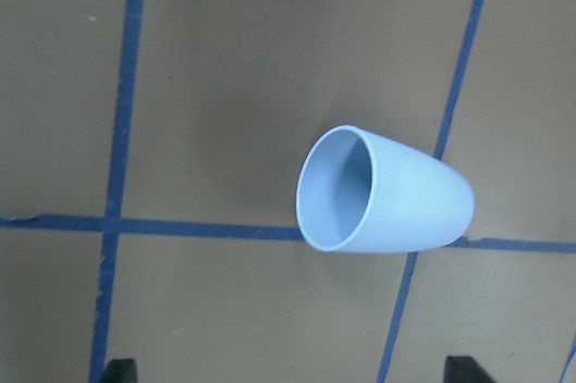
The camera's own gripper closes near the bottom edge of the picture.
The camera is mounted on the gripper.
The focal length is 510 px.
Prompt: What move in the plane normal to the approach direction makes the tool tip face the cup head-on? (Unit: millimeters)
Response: right: 62, up: 42

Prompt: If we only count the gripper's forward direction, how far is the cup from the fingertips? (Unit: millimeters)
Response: 144

